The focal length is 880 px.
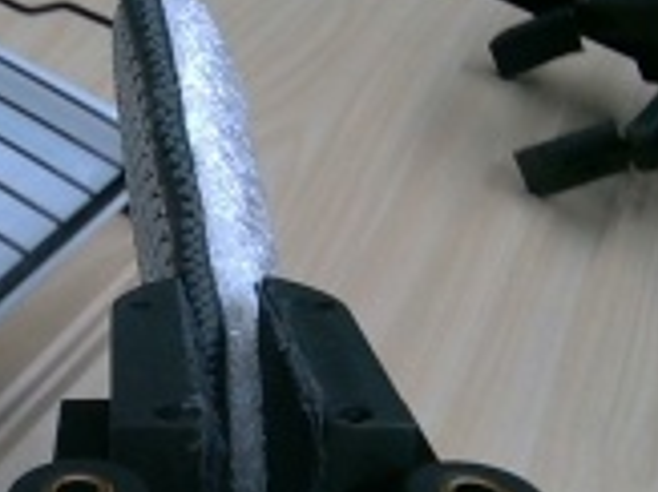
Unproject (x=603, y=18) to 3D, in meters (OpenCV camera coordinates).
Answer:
(0.125, -0.107, 0.454)

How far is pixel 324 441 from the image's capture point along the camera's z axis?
0.08 meters

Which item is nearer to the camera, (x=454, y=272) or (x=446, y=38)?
(x=454, y=272)

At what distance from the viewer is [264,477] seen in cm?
9.4

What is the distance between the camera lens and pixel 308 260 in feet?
1.08

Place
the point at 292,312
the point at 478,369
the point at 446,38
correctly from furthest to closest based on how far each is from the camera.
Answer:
the point at 446,38 > the point at 478,369 > the point at 292,312

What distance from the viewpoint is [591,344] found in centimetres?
35.0

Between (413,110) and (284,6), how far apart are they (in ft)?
0.31

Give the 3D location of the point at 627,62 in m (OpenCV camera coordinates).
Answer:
(0.162, -0.102, 0.540)

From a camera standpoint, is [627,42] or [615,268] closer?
[615,268]

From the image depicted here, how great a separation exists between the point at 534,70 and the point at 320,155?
0.17m

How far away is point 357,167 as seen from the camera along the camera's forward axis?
38.4 cm

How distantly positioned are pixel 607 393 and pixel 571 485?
0.162ft

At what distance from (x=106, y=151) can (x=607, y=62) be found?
32.0 centimetres

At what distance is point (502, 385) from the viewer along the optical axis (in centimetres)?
31.8

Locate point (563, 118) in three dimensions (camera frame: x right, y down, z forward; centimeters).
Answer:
(11.2, -6.2, 47.2)

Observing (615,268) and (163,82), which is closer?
(163,82)

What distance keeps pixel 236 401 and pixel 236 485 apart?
0.034 feet

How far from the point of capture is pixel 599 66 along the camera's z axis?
0.52 m

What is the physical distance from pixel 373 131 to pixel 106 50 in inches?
4.91

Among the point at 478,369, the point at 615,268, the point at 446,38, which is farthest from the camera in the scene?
the point at 446,38

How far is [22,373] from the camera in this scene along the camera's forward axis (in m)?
0.25

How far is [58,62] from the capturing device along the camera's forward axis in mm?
366
